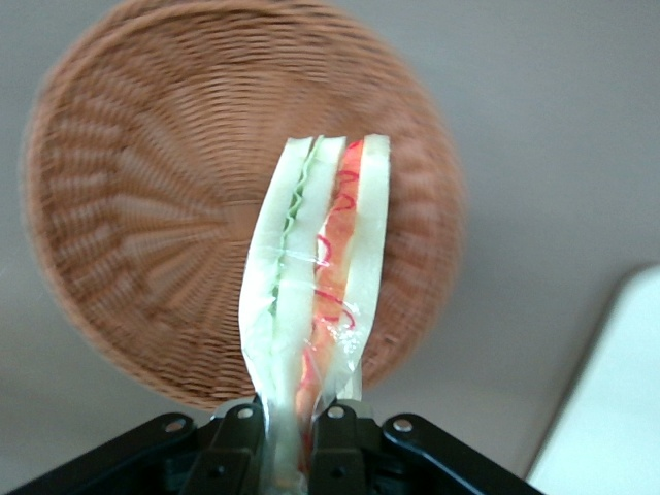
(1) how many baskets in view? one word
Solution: One
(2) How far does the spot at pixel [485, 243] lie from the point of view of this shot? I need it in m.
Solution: Somewhere near 0.313 metres.
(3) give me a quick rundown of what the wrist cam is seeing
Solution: A black gripper is holding a wrapped sandwich with white bread and green and reddish filling. Below it is a round brown woven basket on a plain grey surface. Part of a white object with a rounded corner shows at the lower right.
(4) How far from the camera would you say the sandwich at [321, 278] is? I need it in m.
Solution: I'd estimate 0.139 metres.
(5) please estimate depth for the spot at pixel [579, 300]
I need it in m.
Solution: It's about 0.321 metres away.
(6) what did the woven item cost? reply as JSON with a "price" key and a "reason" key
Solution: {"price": null, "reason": "can't tell from the photo, no price is visible"}
